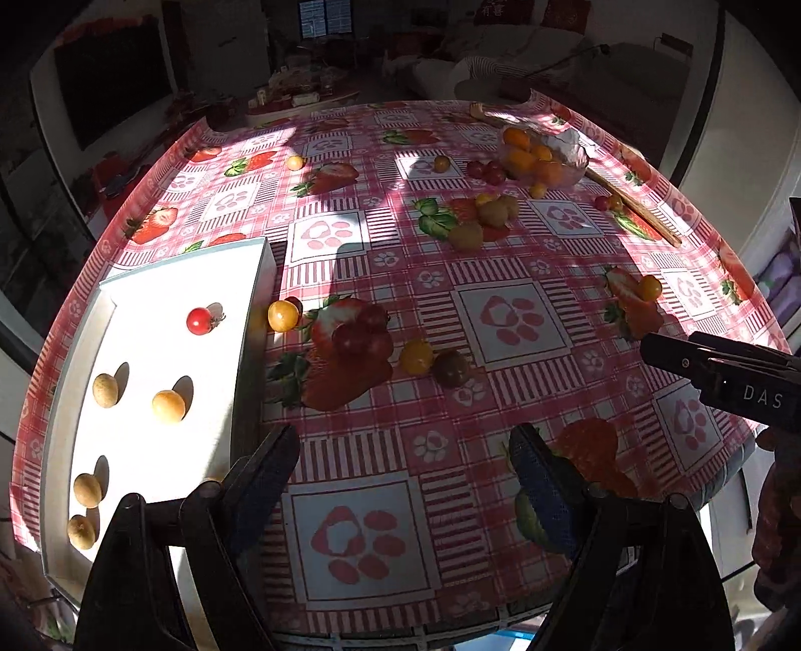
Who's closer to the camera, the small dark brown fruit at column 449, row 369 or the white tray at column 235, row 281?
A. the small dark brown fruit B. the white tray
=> A. the small dark brown fruit
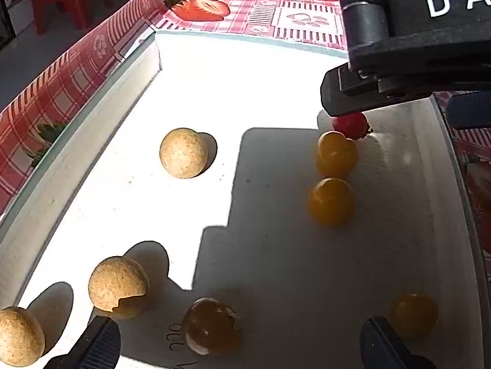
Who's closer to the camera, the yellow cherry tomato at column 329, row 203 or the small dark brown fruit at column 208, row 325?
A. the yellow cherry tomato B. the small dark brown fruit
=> B. the small dark brown fruit
